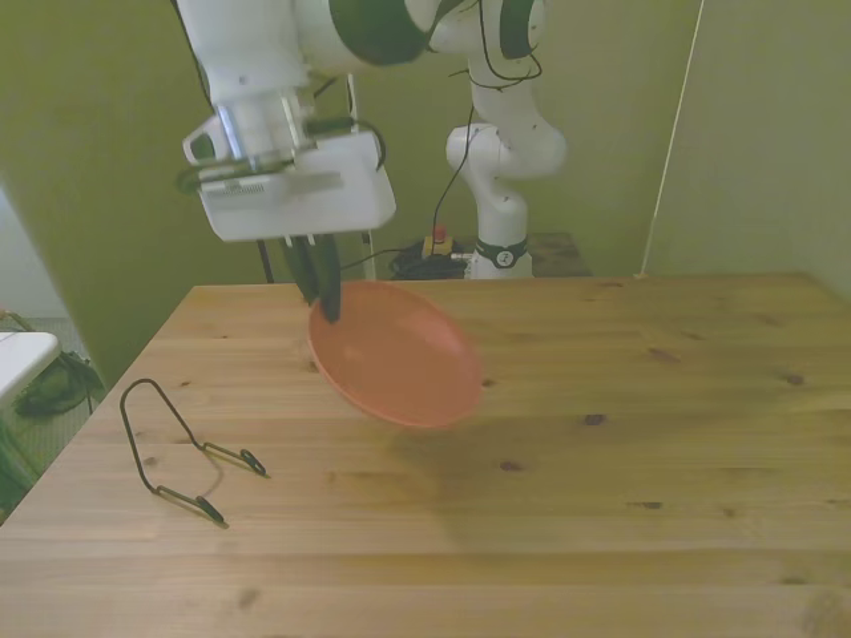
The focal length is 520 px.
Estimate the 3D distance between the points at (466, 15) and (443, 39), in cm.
5.7
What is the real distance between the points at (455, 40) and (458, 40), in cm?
0.5
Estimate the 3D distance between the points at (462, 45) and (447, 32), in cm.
2.9
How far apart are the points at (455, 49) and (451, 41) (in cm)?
1.8
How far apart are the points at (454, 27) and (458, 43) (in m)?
0.025
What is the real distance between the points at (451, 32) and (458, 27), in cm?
1.4
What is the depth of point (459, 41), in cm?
78.4
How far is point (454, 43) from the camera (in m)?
0.791
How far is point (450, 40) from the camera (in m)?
0.789
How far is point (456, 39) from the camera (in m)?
0.781
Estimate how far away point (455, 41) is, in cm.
78.7
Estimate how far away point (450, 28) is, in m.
0.772
